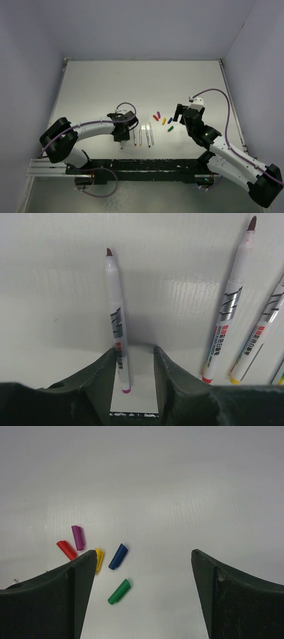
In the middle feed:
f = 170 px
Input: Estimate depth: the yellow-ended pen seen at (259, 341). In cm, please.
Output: 13.5 centimeters, roughly.
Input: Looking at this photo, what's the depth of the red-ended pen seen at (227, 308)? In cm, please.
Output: 12.0 centimeters, roughly.
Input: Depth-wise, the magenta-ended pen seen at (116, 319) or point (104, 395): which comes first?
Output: Point (104, 395) is closer.
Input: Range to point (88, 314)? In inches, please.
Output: It's 5.1 inches away.
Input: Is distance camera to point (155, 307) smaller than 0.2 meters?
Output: Yes
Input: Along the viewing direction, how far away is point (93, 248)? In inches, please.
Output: The depth is 4.1 inches.
